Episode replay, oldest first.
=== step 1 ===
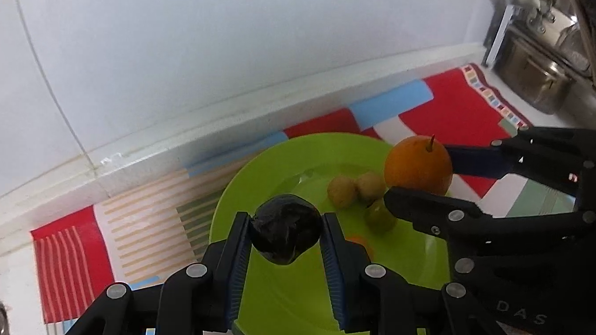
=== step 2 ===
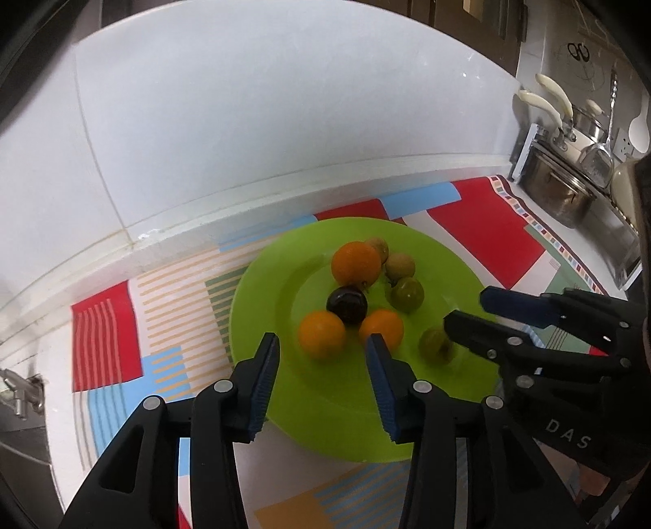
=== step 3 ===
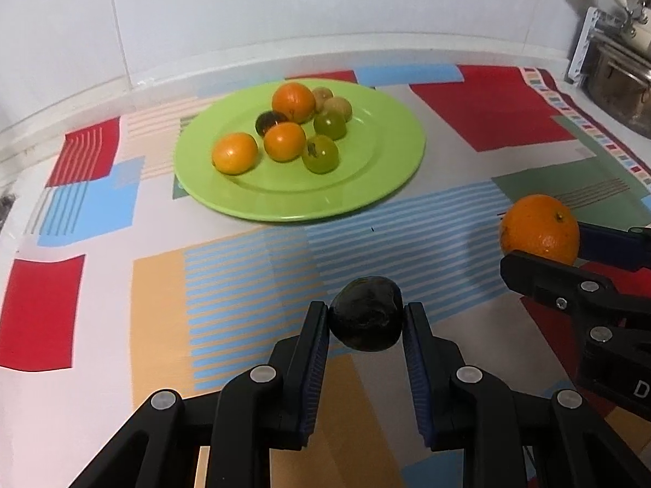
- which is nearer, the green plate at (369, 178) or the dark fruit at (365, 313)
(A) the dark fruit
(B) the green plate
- (A) the dark fruit
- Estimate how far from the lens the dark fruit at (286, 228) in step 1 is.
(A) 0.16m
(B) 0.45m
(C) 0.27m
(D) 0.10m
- (D) 0.10m
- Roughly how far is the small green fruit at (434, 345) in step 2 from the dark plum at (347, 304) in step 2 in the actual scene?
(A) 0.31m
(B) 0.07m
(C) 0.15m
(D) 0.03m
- (B) 0.07m
